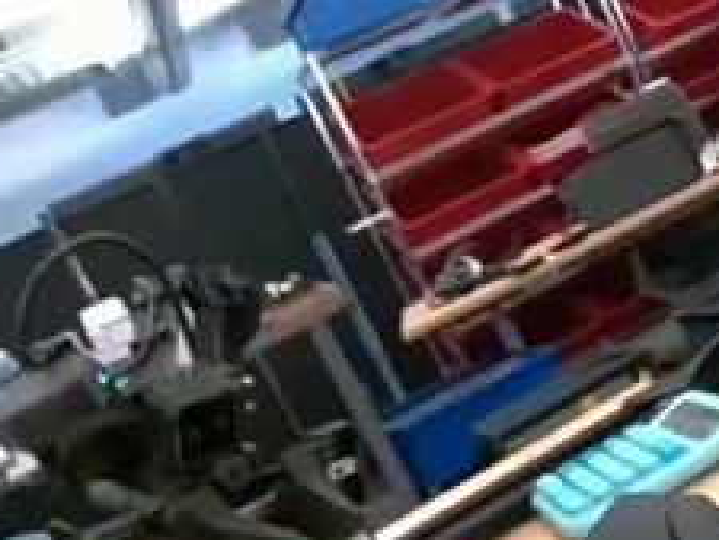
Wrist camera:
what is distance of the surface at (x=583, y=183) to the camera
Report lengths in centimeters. Around 317.8 centimeters.
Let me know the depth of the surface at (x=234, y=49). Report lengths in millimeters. About 5305 millimeters from the camera.
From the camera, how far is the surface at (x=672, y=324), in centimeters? Estimated at 296.8 centimeters.
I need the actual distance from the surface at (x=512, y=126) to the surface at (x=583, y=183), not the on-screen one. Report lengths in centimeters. Roughly 52.4 centimeters.
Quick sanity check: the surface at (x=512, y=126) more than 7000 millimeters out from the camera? No
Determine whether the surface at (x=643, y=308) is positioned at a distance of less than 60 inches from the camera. No
